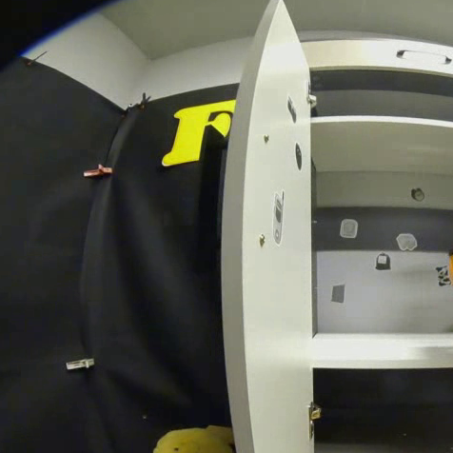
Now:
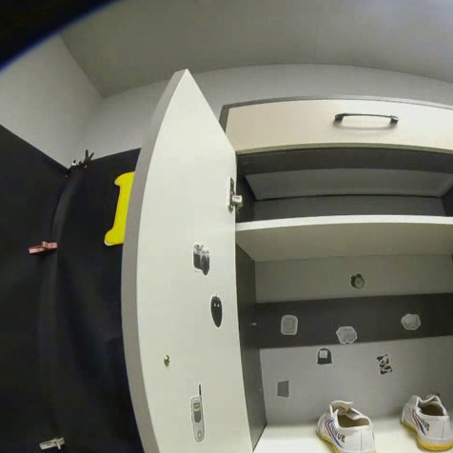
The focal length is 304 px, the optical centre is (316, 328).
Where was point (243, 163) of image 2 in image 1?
[314, 78]
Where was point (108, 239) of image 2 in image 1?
[166, 160]
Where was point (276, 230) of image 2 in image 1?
[348, 127]
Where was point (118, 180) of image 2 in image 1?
[178, 113]
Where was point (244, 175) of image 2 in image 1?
[314, 89]
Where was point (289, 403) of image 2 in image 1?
[343, 310]
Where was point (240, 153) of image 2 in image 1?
[312, 69]
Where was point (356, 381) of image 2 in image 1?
[414, 290]
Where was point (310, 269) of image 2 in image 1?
[373, 182]
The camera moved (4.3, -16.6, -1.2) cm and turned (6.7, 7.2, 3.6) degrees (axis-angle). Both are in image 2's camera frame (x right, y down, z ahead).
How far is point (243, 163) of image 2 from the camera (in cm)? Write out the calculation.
Match in image 1: (314, 78)
Lens distortion: too large to triangulate
Depth by eye ≈ 47.5 cm
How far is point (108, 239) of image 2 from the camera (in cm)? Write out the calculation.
Match in image 1: (166, 160)
Lens distortion: too large to triangulate
Depth by eye ≈ 79.2 cm
